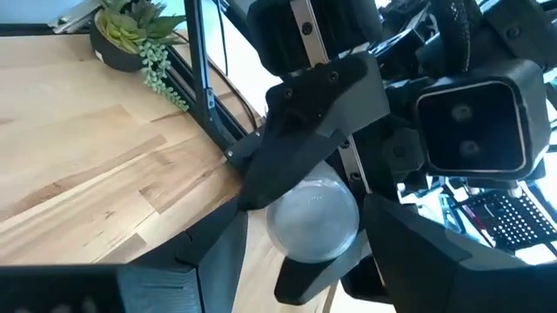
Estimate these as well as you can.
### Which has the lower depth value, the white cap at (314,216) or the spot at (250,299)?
white cap at (314,216)

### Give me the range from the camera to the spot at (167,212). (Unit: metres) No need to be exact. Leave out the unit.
0.39

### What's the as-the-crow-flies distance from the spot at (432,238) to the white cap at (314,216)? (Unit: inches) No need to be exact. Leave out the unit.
2

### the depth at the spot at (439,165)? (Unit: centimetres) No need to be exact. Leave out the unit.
14

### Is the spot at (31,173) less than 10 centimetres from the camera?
no

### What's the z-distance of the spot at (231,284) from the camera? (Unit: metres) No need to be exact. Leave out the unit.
0.08

